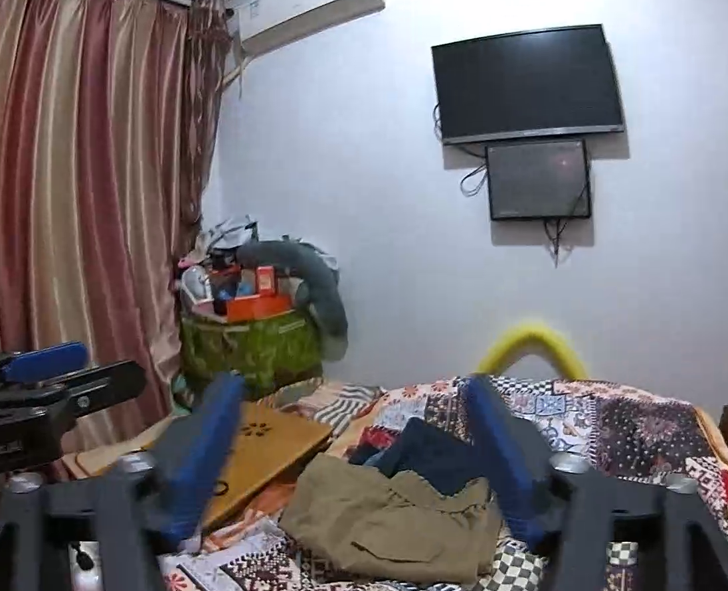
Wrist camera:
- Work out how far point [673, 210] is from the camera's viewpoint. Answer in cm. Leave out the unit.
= 120.8
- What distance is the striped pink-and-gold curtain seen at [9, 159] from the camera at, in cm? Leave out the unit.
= 115.2
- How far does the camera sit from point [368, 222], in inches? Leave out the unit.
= 73.0
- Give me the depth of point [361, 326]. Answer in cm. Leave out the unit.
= 196.1
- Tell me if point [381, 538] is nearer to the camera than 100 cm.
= yes
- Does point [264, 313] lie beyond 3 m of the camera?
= no
